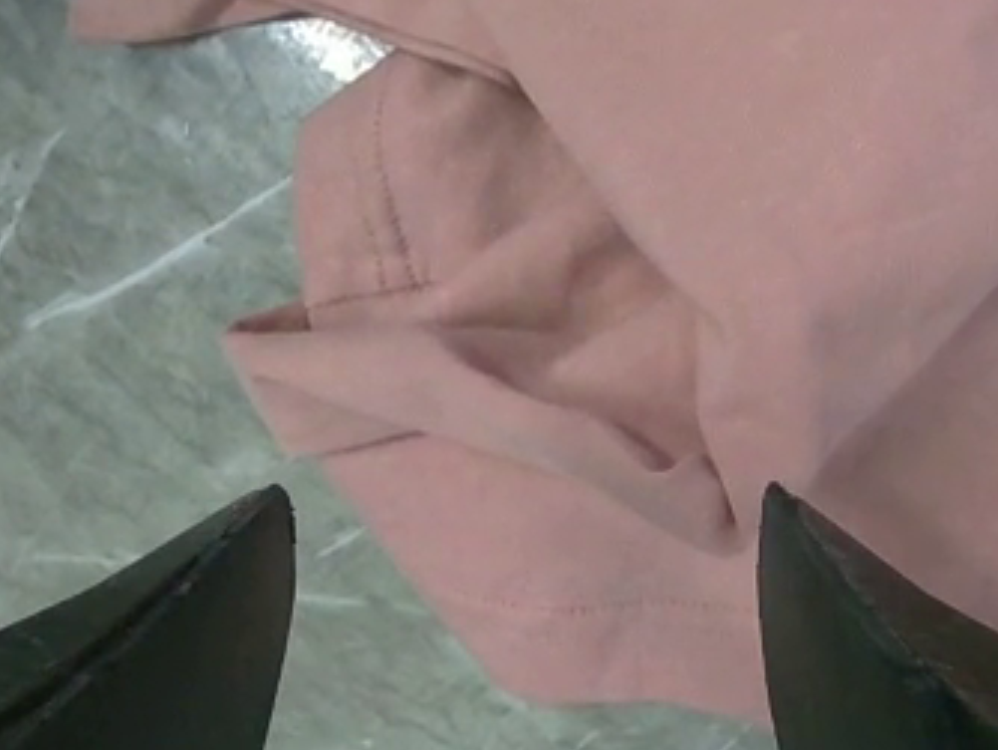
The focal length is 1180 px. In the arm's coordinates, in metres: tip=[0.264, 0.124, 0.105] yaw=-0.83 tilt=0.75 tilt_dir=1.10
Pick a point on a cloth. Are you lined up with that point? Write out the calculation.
Cloth: at (933, 73)
Going straight down, the gripper lands at: (642, 418)
Error right in the picture ≈ 0.046 m
Error up in the picture ≈ 0.058 m
Picture right, in the arm's axes = (cos(yaw), sin(yaw)) = (cos(-0.83), sin(-0.83)) = (0.675, -0.738)
Picture up, in the arm's axes = (-sin(yaw), cos(yaw)) = (0.738, 0.675)
Move = error right * picture right + error up * picture up = 0.046 * (0.675, -0.738) + 0.058 * (0.738, 0.675) = (0.074, 0.005) m
Goal = tip + move = (0.264, 0.124) + (0.074, 0.005) = (0.338, 0.129) m
Length of the move = sqrt(0.074^2 + 0.005^2) = 0.074 m
Lined up (within 0.02 m)? 0.074 >= 0.02, so no
